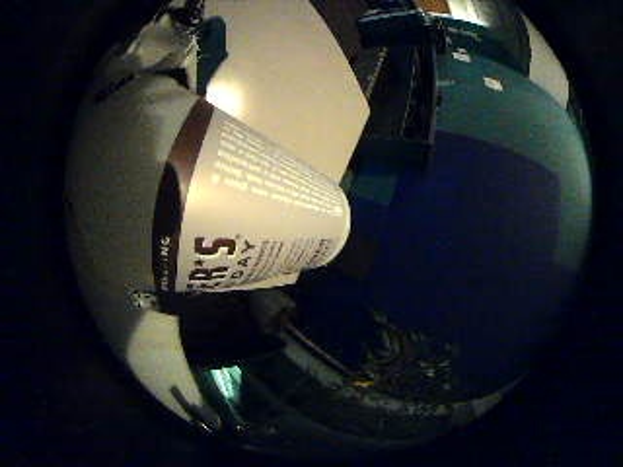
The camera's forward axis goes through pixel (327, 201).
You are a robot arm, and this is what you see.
Estimate how far from the lens point (366, 261) is.
1.262 m
Estimate how far from the lens point (442, 246) is.
1.020 m
Estimate how far from the lens point (411, 84) is.
1.021 m
Estimate how far from the lens point (437, 172) is.
1.187 m
Estimate how far from the lens point (405, 302) is.
1.040 m
Estimate how far from the lens point (353, 292) is.
1.327 m
Guess how far point (351, 281) is from the lens.
1.375 m
Calculate the distance from point (405, 302) to point (411, 84).
1.993 m
